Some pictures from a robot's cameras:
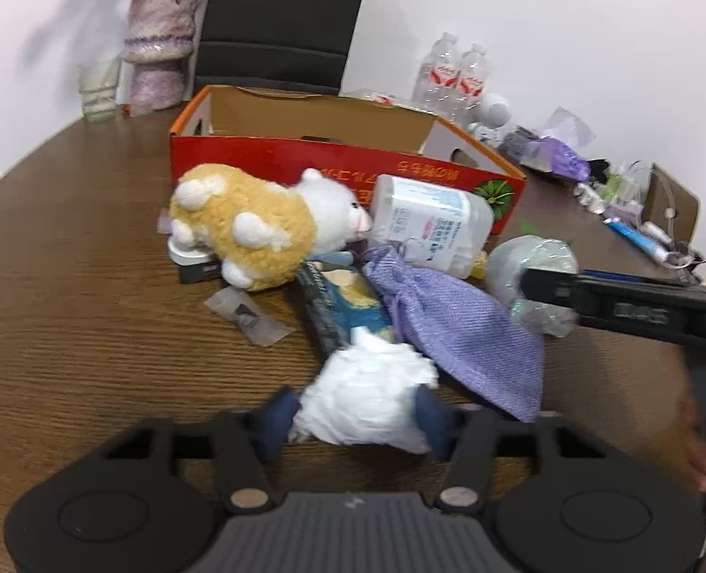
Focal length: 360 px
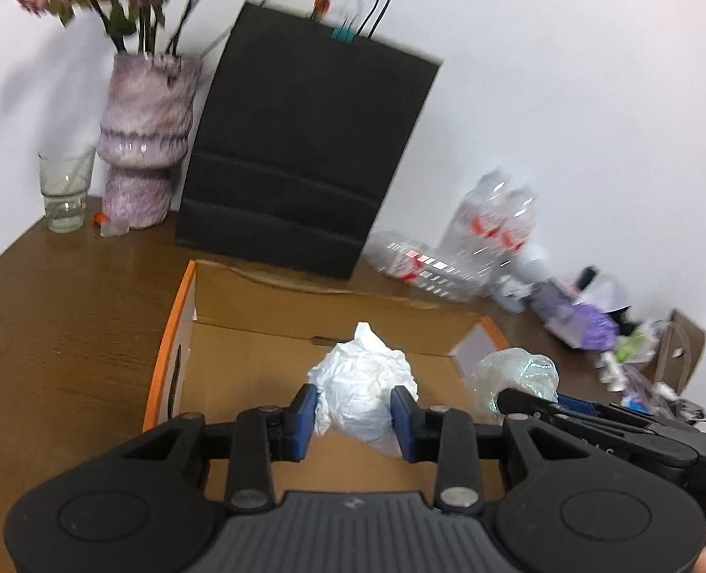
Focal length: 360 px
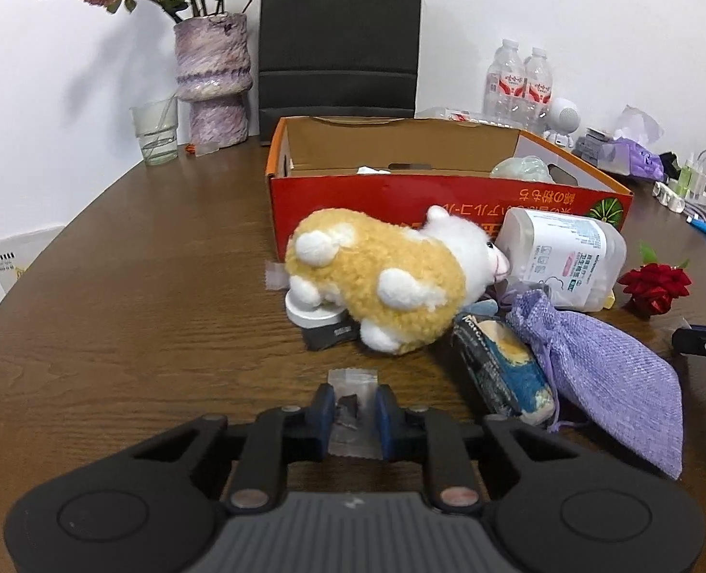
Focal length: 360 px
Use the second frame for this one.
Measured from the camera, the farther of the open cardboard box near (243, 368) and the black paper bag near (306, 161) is the black paper bag.
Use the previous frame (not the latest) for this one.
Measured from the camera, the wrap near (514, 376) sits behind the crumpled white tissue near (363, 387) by 0.087 m.
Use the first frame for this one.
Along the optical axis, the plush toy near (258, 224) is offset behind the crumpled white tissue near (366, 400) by 0.046 m.
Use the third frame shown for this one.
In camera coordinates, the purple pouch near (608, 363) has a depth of 0.164 m.
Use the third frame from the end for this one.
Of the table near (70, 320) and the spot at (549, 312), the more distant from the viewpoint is the spot at (549, 312).
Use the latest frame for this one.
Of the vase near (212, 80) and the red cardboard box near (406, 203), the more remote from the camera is the vase.
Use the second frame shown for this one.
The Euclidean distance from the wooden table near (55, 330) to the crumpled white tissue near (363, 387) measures 0.313 m.
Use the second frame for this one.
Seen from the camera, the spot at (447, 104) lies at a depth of 0.515 m.
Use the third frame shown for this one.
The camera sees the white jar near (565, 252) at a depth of 0.200 m.
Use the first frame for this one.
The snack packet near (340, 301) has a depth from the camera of 0.204 m.
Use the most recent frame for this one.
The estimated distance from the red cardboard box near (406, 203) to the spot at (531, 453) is 0.197 m.
